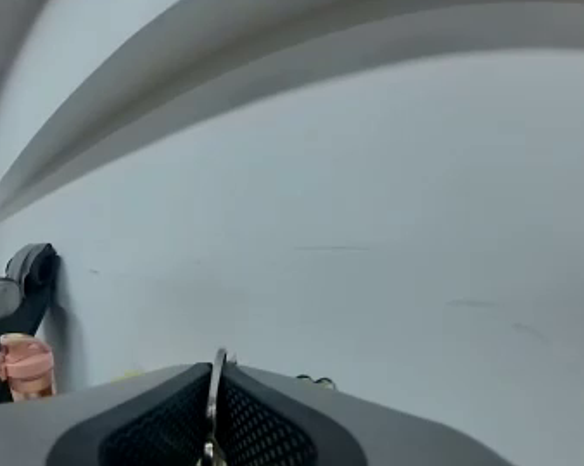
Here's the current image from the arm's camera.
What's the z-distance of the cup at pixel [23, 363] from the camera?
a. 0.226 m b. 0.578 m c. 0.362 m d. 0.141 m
a. 0.226 m

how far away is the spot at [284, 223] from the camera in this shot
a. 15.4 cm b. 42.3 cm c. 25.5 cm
b. 42.3 cm

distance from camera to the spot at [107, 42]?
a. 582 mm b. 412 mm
b. 412 mm

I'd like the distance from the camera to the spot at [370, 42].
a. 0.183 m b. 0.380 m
b. 0.380 m

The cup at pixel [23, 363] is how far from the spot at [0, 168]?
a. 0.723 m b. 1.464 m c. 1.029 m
b. 1.464 m

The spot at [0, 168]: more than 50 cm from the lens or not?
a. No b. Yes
b. Yes

